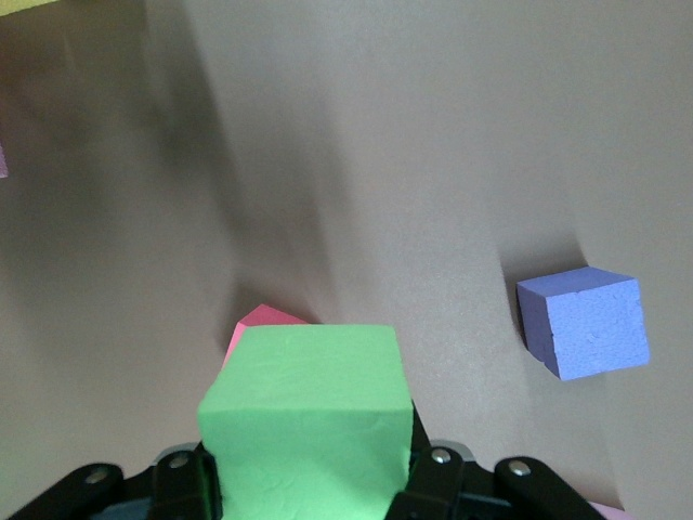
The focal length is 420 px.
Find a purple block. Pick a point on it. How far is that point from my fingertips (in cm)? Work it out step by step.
Where the fingertips would meet: at (321, 414), depth ≈ 16.4 cm
Purple block: at (585, 322), depth ≈ 27.0 cm
Forward = object depth - fingertip depth = 27.0 - 16.4 = 10.6 cm
Right of the fingertips ≈ 16.4 cm
Down from the fingertips ≈ -2.0 cm
Total distance = √(forward² + right² + down²) = √(10.6² + 16.4² + (-2.0)²) = 19.6 cm
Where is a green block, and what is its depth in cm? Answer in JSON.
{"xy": [309, 417], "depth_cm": 11.2}
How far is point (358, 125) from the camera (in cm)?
32.2
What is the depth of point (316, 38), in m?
0.32
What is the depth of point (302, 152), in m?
0.33
